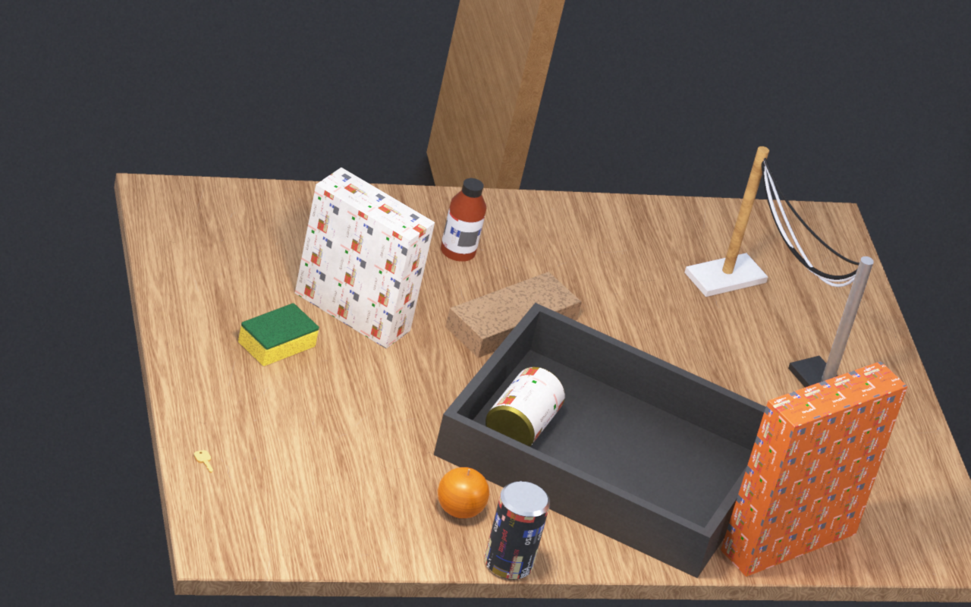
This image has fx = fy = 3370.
Question: How far is the box seen at (x=507, y=310) from where the picture was taken (feet)? Round it.
Answer: 16 feet

Question: please estimate depth for pixel (x=190, y=384)
Use feet. Round it.
Answer: 15 feet

Question: Need the closer of the bottle seen at (x=464, y=222) and pixel (x=897, y=260) to the camera.
Answer: The bottle seen at (x=464, y=222)

Question: Range to the can seen at (x=527, y=405) (feet)? Round it.
Answer: 15 feet

Question: Am I right that pixel (x=544, y=352) is closer to the camera than pixel (x=906, y=146), or not?
Answer: Yes

Question: Which is closer to the camera if you compare pixel (x=315, y=173) and pixel (x=262, y=422)?
Answer: Pixel (x=262, y=422)

Question: Would you say pixel (x=458, y=463) sits under 22 feet away from the camera?
Answer: Yes

